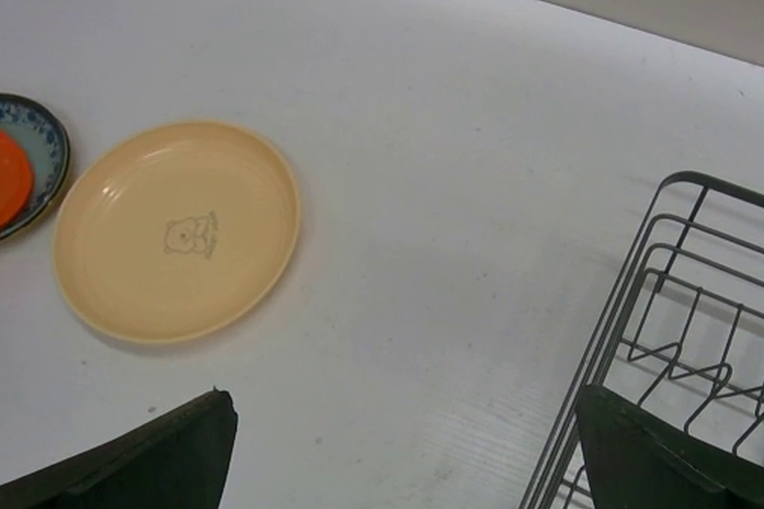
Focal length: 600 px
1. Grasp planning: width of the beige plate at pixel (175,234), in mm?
193 millimeters
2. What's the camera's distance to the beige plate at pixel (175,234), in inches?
19.1 inches
